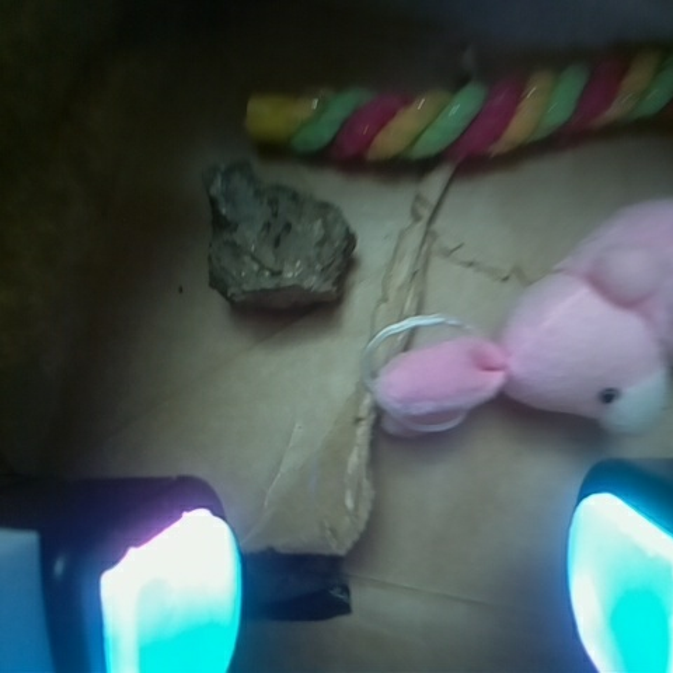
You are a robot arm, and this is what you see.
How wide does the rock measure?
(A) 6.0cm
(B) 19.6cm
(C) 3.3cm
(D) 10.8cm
(C) 3.3cm
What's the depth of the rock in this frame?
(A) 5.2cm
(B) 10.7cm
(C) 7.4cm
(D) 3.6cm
(B) 10.7cm
